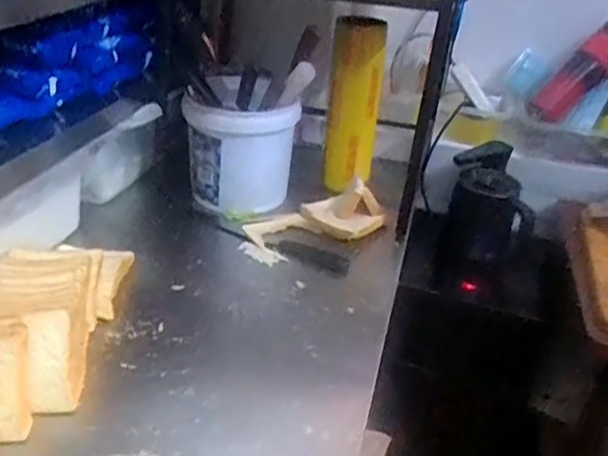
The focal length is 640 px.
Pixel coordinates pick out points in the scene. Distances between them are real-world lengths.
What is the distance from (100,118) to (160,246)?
9.39 inches

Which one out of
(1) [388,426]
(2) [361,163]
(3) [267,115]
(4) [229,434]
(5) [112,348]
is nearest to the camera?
(4) [229,434]

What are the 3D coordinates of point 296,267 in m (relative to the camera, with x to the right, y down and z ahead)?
(-0.012, 0.060, 0.972)

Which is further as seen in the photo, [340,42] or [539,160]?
[539,160]

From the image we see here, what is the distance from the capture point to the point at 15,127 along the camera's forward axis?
2.855ft

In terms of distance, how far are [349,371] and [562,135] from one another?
751 mm

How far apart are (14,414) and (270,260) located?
0.437 m

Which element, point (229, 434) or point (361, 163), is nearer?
point (229, 434)

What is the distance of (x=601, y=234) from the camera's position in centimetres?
113.9

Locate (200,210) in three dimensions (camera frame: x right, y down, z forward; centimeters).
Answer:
(-18.3, -3.1, 113.5)

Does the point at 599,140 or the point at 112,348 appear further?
the point at 599,140

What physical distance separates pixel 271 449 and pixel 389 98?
32.60 inches

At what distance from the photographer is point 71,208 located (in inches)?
38.91

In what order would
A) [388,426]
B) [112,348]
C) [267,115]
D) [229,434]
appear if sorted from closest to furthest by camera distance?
[229,434]
[112,348]
[267,115]
[388,426]

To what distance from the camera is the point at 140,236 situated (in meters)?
1.141

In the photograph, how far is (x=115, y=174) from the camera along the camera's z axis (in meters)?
1.101

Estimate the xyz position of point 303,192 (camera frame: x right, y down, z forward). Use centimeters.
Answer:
(-0.1, -7.9, 142.2)

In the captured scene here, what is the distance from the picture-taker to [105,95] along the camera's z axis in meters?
1.008

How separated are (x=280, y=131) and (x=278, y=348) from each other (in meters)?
0.391

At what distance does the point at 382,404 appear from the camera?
1.304 metres

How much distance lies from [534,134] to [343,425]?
0.810 meters

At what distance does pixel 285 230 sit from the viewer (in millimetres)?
1060

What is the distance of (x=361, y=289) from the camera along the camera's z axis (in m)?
0.933
